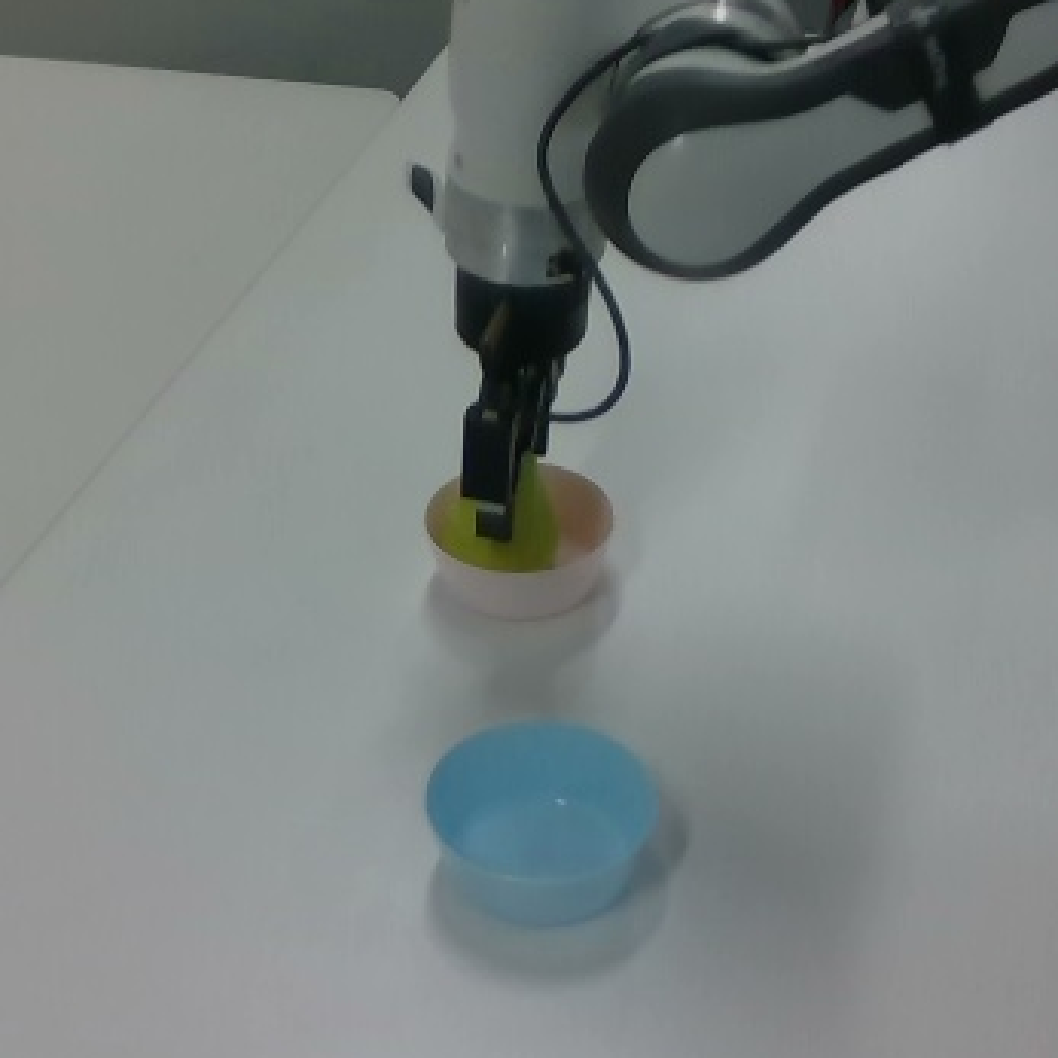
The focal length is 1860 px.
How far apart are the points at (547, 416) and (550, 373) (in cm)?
6.1
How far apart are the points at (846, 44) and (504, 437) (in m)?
0.29
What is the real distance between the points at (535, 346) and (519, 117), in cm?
14.0
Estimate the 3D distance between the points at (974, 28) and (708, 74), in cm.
11.4
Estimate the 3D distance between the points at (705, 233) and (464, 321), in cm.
20.6
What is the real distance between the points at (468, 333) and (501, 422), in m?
0.05
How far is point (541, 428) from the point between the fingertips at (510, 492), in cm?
4.6
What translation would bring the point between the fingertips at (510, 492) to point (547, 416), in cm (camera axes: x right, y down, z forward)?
2.3, -4.6, 0.7
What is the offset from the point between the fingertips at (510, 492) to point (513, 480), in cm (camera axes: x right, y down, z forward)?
-0.4, -0.6, -7.0
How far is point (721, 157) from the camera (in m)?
0.82
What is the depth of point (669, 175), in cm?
82.3
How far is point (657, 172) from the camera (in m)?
0.82
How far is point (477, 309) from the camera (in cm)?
100.1
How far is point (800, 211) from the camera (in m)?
0.84
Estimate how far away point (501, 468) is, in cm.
101.5
